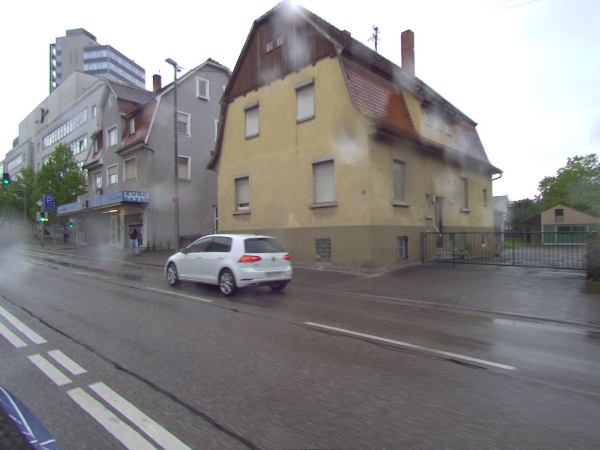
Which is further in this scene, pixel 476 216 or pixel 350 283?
pixel 476 216

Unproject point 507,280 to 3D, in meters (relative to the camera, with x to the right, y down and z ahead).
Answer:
(5.66, 1.46, 10.01)

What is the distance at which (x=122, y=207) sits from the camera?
75.2 feet

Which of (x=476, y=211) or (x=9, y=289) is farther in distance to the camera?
(x=476, y=211)

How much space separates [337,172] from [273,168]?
136 inches

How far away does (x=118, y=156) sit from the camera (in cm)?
2693

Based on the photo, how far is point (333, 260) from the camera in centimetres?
1291

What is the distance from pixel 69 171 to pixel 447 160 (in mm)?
49541

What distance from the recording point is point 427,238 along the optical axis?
14.6 meters

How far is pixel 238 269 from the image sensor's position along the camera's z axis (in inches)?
333

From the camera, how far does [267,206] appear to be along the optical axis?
612 inches

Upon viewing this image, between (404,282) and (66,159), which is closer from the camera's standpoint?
(404,282)

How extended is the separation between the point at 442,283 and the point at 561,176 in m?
71.3

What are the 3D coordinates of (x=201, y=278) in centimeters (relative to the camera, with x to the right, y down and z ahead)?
(-246, 132, 954)

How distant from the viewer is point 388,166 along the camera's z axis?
1291 centimetres

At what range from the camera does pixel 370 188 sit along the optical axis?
12062mm

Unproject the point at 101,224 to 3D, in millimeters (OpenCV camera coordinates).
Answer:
(-16325, -67, 31522)

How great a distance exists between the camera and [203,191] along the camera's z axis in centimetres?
2680

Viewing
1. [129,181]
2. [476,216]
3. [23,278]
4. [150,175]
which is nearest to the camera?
[23,278]

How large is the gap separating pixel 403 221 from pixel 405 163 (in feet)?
6.93

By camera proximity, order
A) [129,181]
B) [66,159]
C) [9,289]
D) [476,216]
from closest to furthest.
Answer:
[9,289]
[476,216]
[129,181]
[66,159]

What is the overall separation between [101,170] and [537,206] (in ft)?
191

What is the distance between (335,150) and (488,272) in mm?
6328
